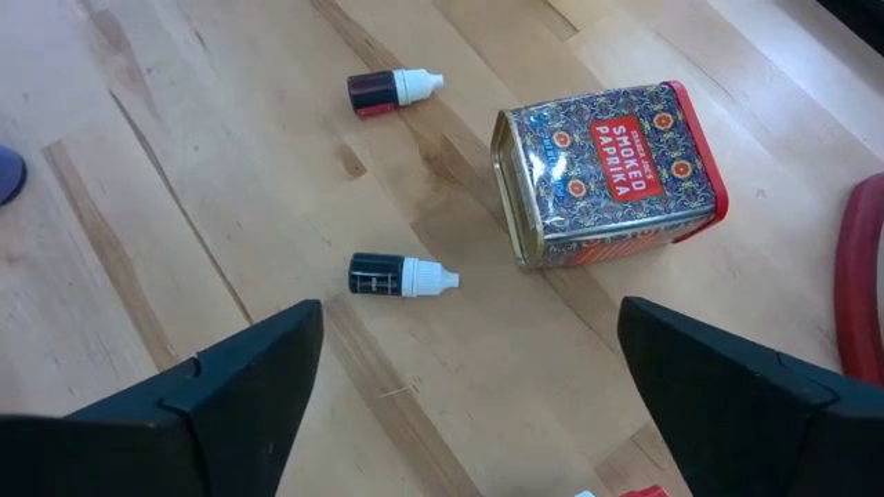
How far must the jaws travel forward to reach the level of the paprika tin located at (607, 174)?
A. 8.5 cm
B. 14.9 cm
A.
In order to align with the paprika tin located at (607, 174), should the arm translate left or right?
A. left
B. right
B.
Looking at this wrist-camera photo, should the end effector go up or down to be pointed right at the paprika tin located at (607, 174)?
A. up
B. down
A.
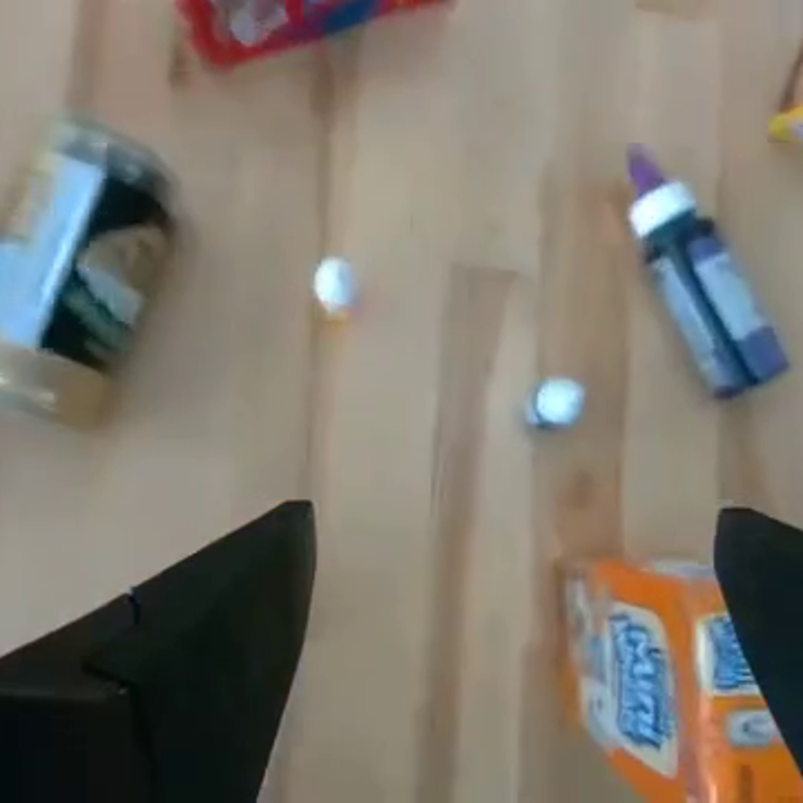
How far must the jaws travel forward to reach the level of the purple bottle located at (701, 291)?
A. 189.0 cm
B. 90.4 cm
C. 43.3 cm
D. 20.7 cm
D.
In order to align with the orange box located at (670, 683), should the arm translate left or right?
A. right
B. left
A.
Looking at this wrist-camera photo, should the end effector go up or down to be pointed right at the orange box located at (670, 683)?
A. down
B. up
A.
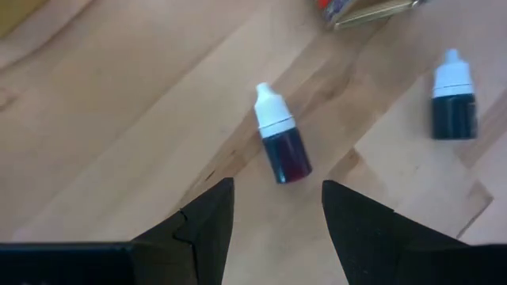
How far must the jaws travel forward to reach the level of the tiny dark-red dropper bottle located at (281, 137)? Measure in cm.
1.8 cm
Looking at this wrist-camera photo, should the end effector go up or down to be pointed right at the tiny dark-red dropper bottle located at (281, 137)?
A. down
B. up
B.
